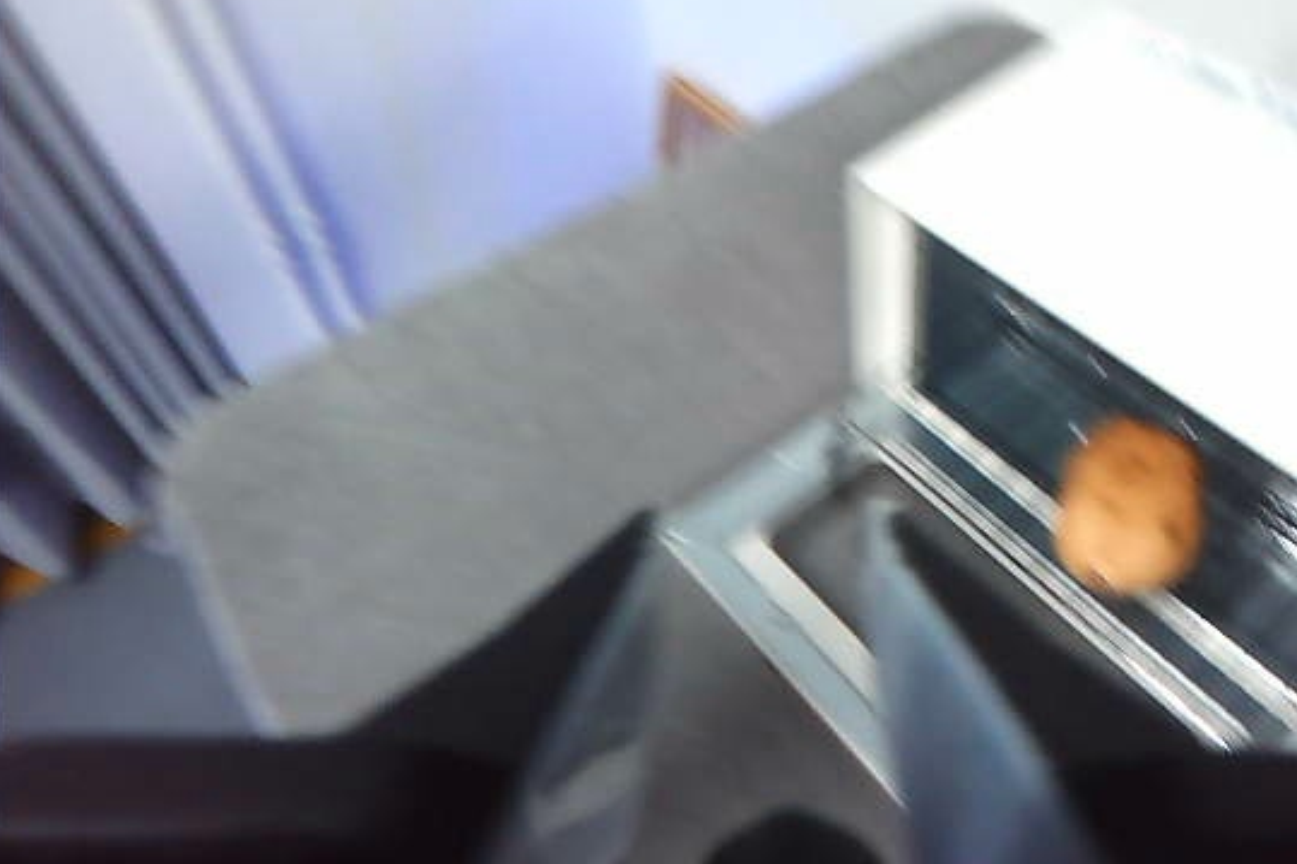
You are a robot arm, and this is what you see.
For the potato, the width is 6.2 centimetres.
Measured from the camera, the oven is 50.1 centimetres away.
